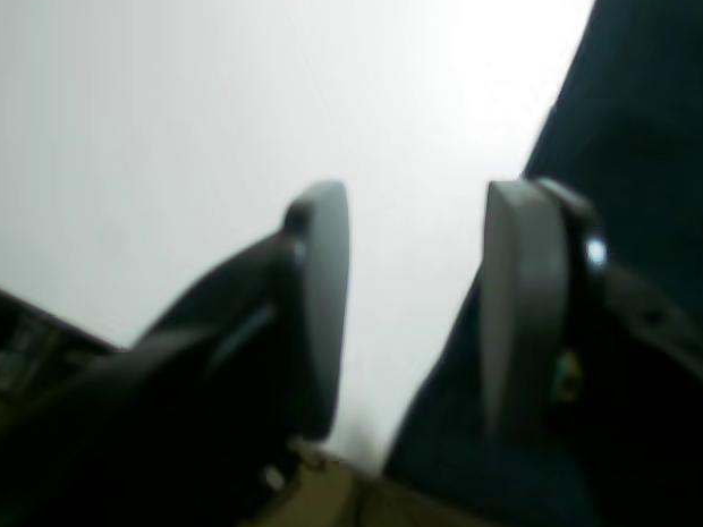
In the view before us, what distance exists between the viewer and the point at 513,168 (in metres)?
0.202

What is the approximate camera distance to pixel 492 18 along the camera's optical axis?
0.683 ft

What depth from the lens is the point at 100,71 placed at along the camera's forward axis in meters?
0.228

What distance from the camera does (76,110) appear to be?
22.7 centimetres

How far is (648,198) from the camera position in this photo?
19.3cm

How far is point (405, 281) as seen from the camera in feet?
0.667

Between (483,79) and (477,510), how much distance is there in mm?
142

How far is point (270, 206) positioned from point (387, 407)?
0.254 ft

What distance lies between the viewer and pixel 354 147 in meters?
0.211

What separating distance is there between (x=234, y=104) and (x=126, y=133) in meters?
0.039

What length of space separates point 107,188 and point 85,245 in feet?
0.068

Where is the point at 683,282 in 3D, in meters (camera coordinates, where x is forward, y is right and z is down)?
(0.188, 0.107, 0.006)

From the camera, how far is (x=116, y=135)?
22.4 cm

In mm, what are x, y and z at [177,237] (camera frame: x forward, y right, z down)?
(217, -58, -9)

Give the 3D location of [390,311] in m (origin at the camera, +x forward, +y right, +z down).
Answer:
(0.203, 0.014, 0.016)

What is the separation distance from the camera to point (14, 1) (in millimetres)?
237

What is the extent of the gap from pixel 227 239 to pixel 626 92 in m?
0.144

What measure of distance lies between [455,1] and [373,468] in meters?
0.160
